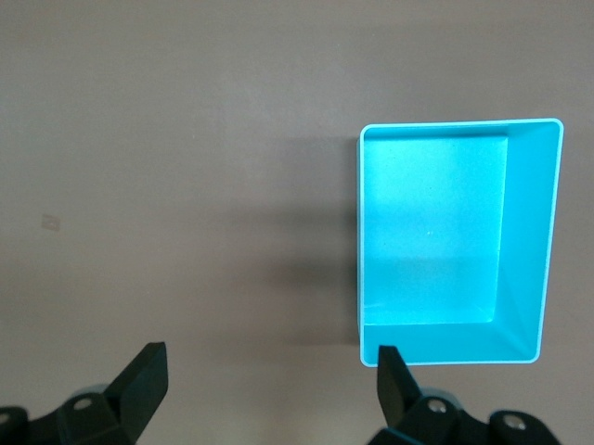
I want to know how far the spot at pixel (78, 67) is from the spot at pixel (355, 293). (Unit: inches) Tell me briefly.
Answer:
Best guess: 20.9 inches.
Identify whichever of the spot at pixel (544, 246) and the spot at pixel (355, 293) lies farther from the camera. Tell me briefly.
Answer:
I'd go with the spot at pixel (355, 293).
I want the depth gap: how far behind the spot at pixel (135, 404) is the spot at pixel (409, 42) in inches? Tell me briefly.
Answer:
Roughly 14.7 inches.
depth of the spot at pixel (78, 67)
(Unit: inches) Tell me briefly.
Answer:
It's 20.1 inches away.
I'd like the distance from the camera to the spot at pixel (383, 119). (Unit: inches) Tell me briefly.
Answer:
The spot at pixel (383, 119) sits about 20.3 inches away.
